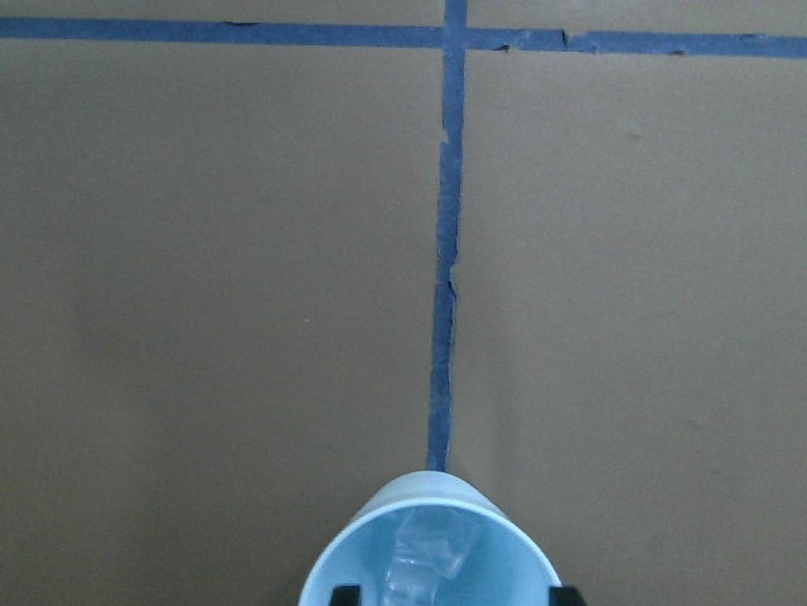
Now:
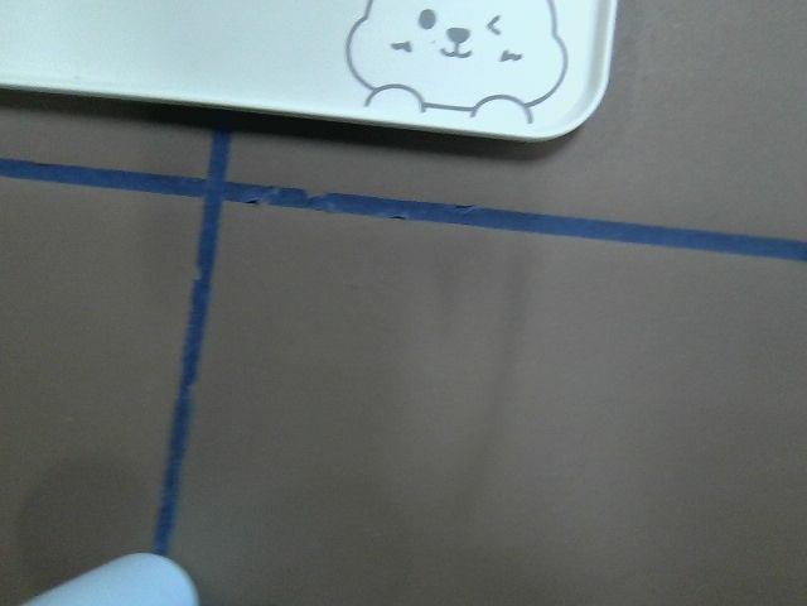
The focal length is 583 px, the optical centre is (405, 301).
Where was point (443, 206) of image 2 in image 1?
[727, 37]
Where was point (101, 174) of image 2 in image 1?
[317, 31]
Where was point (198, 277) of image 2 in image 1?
[447, 139]
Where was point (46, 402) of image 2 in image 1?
[272, 304]
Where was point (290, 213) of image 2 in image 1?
[549, 58]
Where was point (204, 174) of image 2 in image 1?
[441, 21]
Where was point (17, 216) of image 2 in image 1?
[217, 87]
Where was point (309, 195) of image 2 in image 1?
[568, 35]
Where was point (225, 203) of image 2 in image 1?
[469, 53]
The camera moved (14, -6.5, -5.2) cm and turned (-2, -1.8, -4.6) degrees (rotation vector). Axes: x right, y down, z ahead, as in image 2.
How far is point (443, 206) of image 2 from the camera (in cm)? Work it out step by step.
Same point in image 1: (727, 37)
Lens distortion: small
Corrected for the turn = (727, 37) rotated by (2, 1.8, 4.6) degrees = (779, 35)
Shift in x = 779 − 443 = 336 px
Pixels from centre = 779 − 405 = 374 px
Depth = (focal length × move right − pixels from centre × move ahead) / shift = (583 × 14 − 374 × (-5.2)) / 336 = (8162 − (-1944.8)) / 336 = 10106.8 / 336 = 30.1 cm
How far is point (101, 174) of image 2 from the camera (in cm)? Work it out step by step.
Same point in image 1: (317, 31)
Lens distortion: small
Corrected for the turn = (317, 31) rotated by (2, 1.8, 4.6) degrees = (357, 1)
Shift in x = 357 − 101 = 256 px
Pixels from centre = 357 − 405 = -48 px
Depth = (focal length × move right − pixels from centre × move ahead) / shift = (583 × 14 − (-48) × (-5.2)) / 256 = (8162 − 249.6) / 256 = 7912.4 / 256 = 30.9 cm
